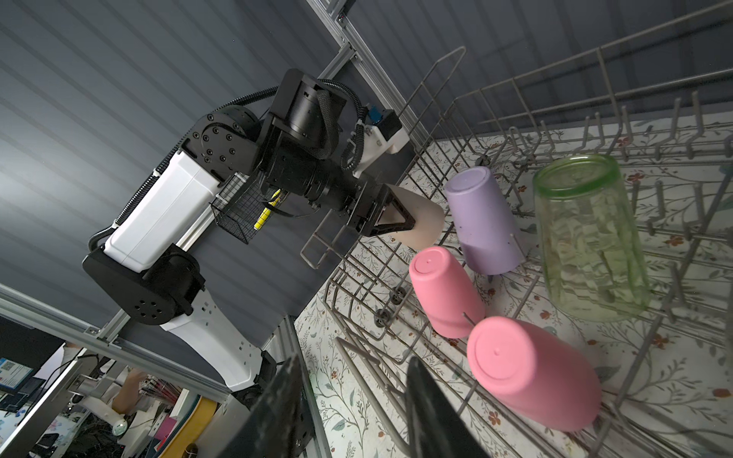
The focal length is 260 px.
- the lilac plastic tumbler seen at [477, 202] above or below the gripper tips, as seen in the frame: Above.
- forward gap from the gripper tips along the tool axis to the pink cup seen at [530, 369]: 7cm.
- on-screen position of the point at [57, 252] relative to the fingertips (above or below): Above.
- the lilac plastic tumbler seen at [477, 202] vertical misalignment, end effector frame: Down by 3cm.
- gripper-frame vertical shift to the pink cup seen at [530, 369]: Down by 9cm.
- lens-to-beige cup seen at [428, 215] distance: 37cm.
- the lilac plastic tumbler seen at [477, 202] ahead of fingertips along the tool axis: 24cm.
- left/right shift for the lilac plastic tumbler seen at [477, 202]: Right by 15cm.
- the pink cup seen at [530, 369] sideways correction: Right by 13cm.
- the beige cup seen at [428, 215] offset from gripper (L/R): Right by 10cm.
